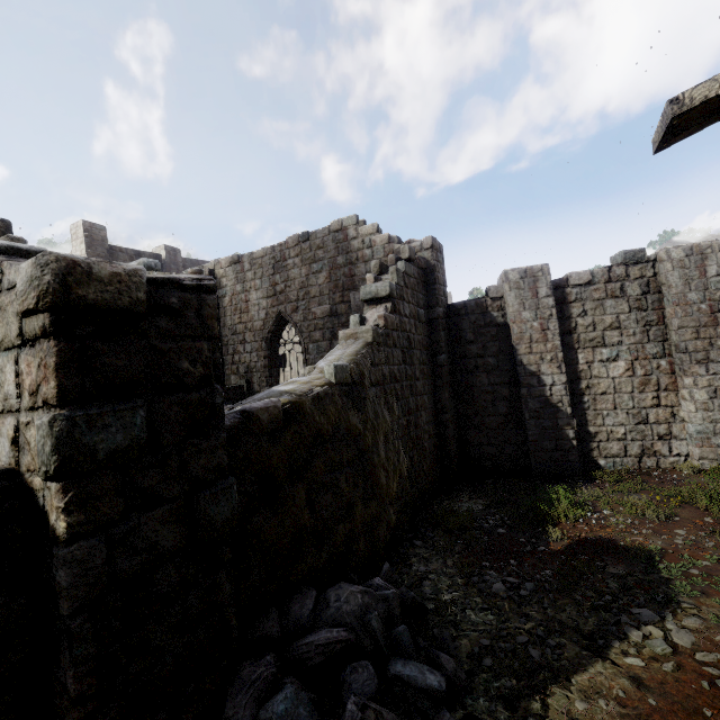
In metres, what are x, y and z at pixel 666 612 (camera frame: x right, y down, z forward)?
(3.93, 3.24, 4.62)

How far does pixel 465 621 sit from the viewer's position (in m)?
4.88

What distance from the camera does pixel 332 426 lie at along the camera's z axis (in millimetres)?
5719

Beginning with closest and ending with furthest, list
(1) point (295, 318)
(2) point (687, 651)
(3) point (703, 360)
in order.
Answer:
(2) point (687, 651) → (3) point (703, 360) → (1) point (295, 318)

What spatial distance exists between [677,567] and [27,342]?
8.50 metres

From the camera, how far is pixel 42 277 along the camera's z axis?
2.27 m

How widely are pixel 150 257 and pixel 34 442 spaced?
26175 mm

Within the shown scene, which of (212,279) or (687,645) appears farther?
(687,645)

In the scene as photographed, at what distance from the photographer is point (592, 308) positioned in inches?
430

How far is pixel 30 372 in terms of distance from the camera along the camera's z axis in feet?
7.87

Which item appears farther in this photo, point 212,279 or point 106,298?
point 212,279

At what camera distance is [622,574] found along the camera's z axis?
5586 millimetres

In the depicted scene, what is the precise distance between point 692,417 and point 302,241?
13.3 meters

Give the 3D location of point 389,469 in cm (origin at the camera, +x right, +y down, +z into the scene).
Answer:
(61, 225, 738)

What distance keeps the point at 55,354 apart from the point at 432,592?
227 inches

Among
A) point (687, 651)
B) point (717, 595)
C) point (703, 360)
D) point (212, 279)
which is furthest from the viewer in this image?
point (703, 360)

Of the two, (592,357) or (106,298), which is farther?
(592,357)

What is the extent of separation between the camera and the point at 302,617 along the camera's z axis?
4227mm

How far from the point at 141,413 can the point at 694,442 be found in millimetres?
13339

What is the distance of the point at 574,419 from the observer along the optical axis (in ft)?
35.2

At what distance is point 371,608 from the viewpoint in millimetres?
4324

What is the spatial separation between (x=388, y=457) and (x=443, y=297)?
243 inches

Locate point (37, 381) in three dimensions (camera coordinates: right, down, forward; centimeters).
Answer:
(-211, 14, 236)
